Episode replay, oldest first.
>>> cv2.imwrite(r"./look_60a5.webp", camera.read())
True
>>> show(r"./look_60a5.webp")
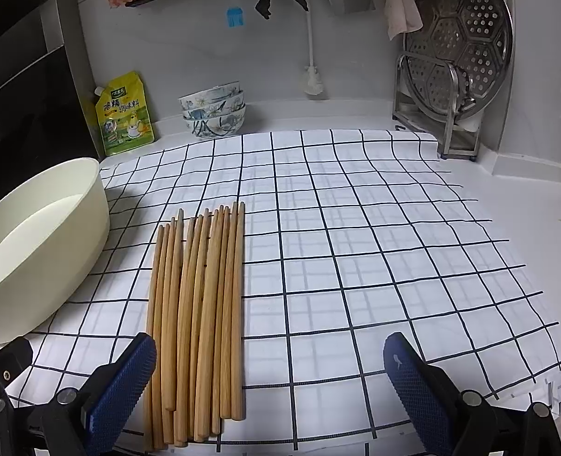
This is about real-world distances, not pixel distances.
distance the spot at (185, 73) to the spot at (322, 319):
21.9 in.
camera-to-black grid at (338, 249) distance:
10.3 in.
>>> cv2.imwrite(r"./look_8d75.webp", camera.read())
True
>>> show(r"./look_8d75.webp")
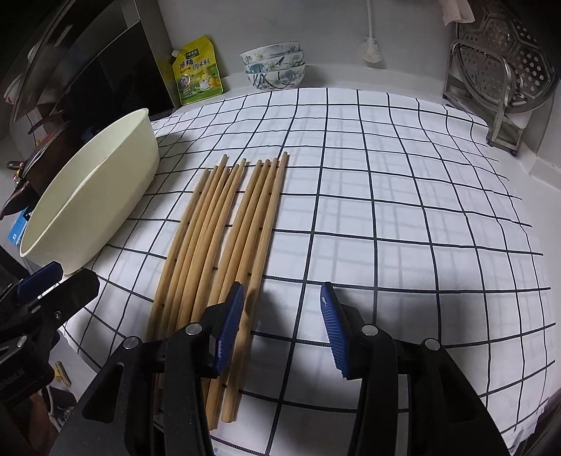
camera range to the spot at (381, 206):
6.4 in.
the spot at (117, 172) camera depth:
6.4 in.
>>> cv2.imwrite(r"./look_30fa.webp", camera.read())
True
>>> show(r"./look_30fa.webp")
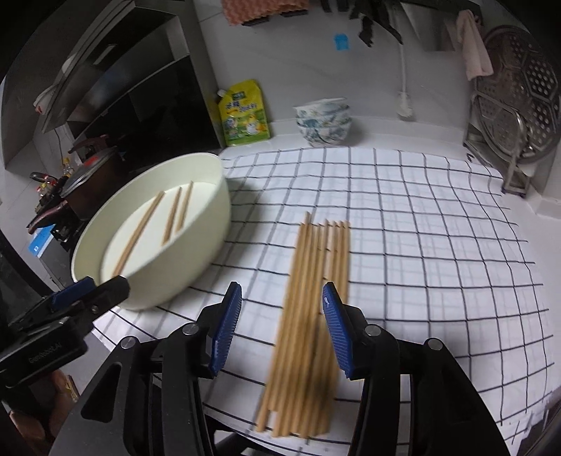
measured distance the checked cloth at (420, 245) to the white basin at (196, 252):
10.2 in.
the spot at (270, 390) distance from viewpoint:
5.9 in.
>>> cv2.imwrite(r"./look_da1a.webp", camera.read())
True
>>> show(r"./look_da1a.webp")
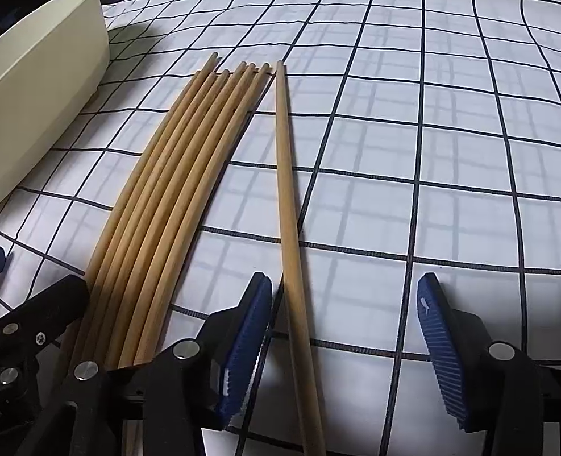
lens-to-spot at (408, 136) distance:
6.4 in.
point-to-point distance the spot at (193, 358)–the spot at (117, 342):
2.9 in.
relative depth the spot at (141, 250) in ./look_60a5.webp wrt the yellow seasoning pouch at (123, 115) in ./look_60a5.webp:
-9.8 in.
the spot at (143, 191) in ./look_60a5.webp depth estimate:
15.1 in.
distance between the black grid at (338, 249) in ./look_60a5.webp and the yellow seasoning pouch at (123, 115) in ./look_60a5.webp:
21.8 in.
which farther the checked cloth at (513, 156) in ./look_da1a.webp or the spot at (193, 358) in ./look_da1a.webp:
The checked cloth at (513, 156) in ./look_da1a.webp.
